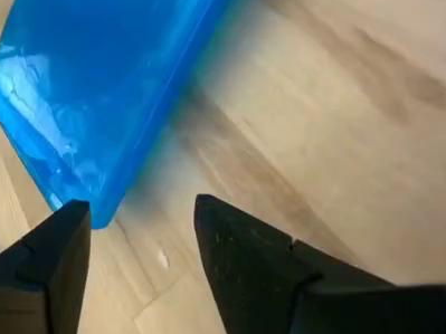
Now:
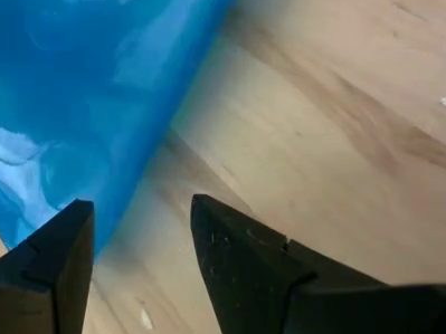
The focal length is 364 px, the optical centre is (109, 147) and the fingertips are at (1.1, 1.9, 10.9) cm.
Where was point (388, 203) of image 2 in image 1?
[395, 150]
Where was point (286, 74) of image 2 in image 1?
[306, 27]
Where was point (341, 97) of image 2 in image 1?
[358, 49]
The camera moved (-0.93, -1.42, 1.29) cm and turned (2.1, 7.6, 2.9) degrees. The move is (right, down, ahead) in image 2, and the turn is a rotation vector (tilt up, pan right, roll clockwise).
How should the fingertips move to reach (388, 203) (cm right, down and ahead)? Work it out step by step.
In image 1: (395, 150)
Lens distortion: small
Corrected for the turn = (395, 150) rotated by (-2.1, -7.6, -2.9) degrees = (324, 150)
Shift in x = 324 - 388 = -64 px
Pixels from centre = 324 - 109 = 215 px
Depth = (focal length · move right - pixels from centre · move ahead) / shift = (364 · (-0.93) - 215 · 1.29) / (-64) = (-338.52 - 277.35) / (-64) = -615.87 / (-64) = 9.6 cm
Right of the camera = (x - centre x) · depth / focal length = (388 - 109) · 9.6 / 364 = 7.4 cm
Down from the camera = (y - centre y) · depth / focal length = (203 - 147) · 9.6 / 364 = 1.5 cm
Offset = (right, down, depth) - fingertips = (7.4, 1.5, 9.6) - (1.1, 1.9, 10.9) = (6.3, -0.4, -1.3) cm
If I closed now, would that point be between the fingertips? no
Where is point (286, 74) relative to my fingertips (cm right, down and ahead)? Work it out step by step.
In image 1: (306, 27)
Lens distortion: small
Corrected for the turn = (306, 27) rotated by (-2.1, -7.6, -2.9) degrees = (240, 40)
Shift in x = 240 - 286 = -46 px
Pixels from centre = 240 - 109 = 131 px
Depth = (focal length · move right - pixels from centre · move ahead) / shift = (364 · (-0.93) - 131 · 1.29) / (-46) = (-338.52 - 168.99) / (-46) = -507.51 / (-46) = 11.0 cm
Right of the camera = (x - centre x) · depth / focal length = (286 - 109) · 11.0 / 364 = 5.3 cm
Down from the camera = (y - centre y) · depth / focal length = (74 - 147) · 11.0 / 364 = -2.2 cm
Offset = (right, down, depth) - fingertips = (5.3, -2.2, 11.0) - (1.1, 1.9, 10.9) = (4.2, -4.1, 0.1) cm
If I closed now, would that point be between the fingertips? no
